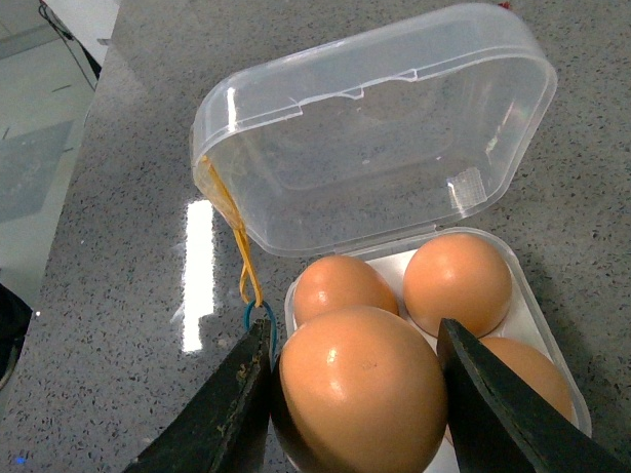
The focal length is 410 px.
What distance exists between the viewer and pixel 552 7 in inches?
11.92

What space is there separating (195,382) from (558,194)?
215 millimetres

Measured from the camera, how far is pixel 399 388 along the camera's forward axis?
8.1cm

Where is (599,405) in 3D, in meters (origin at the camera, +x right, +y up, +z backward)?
(0.113, -0.067, -0.161)

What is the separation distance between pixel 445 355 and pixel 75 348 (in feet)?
0.767

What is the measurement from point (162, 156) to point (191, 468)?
299 mm

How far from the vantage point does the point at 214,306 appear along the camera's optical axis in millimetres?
231

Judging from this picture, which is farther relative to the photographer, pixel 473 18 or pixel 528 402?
pixel 473 18

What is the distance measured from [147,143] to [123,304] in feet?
0.491

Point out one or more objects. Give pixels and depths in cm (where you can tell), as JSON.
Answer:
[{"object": "egg", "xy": [358, 396], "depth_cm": 8.0}, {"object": "lid", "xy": [376, 145]}]

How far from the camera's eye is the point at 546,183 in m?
0.222

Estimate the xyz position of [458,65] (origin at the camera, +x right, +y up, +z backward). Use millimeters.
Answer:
(32, 39, -92)

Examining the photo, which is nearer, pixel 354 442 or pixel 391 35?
pixel 354 442

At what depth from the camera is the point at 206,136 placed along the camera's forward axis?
10.6 cm

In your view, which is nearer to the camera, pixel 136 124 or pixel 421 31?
pixel 421 31

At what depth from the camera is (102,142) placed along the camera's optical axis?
35.7 cm

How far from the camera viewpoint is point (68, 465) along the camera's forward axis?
20.2cm

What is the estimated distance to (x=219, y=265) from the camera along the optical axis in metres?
0.247
